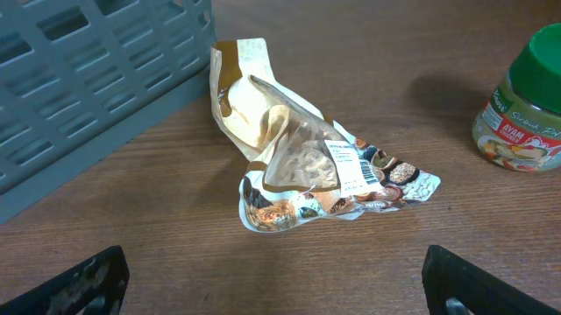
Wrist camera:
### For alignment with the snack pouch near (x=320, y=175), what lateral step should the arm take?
2.5 cm right.

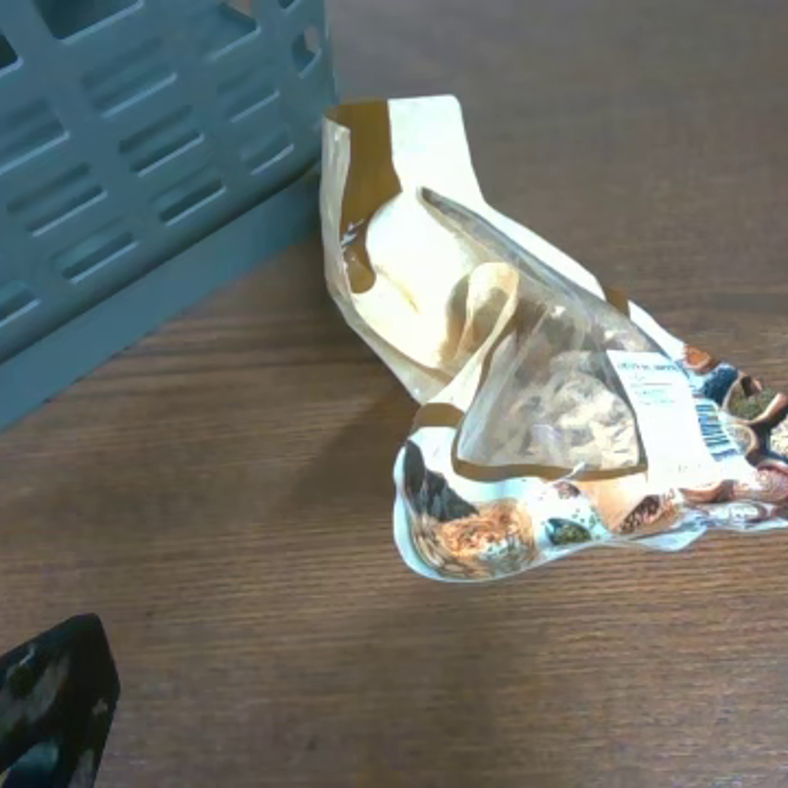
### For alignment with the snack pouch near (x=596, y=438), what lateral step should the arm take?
2.5 cm right.

